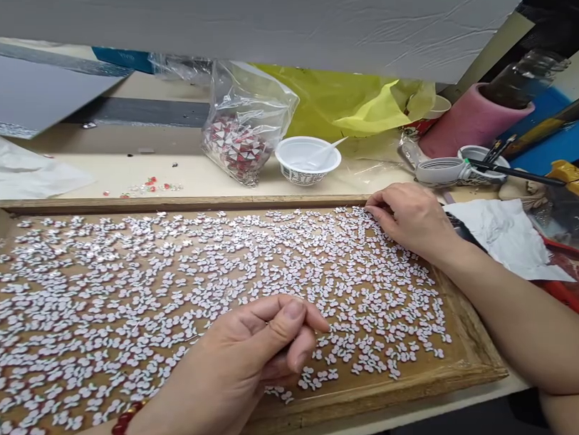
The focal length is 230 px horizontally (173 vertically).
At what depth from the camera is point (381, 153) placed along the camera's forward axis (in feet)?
1.287

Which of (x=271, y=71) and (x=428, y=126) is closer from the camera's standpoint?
(x=271, y=71)

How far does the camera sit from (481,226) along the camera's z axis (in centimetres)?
27.6

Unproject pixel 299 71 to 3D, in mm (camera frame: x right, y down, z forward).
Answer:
(15, -286, 342)

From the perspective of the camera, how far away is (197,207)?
271 millimetres

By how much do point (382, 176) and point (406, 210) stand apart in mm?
156

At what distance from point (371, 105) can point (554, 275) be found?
34.6 centimetres

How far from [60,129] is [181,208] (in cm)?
25.3

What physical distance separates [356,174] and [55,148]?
41.4 cm

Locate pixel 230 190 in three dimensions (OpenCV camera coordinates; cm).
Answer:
(-7.8, -4.8, 30.9)

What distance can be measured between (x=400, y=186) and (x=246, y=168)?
19.1 centimetres

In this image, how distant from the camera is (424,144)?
1.352 ft

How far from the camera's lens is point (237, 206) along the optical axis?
0.915ft

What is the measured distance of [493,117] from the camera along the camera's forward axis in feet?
1.011

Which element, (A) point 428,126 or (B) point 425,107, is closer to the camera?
(B) point 425,107

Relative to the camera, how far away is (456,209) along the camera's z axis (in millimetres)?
300

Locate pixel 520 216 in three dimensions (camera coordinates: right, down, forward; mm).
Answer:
(339, -3, 308)

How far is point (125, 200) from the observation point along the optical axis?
0.864ft

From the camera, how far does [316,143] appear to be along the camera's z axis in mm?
310

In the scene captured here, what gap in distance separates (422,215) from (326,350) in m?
0.199

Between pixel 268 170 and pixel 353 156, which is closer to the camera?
pixel 268 170
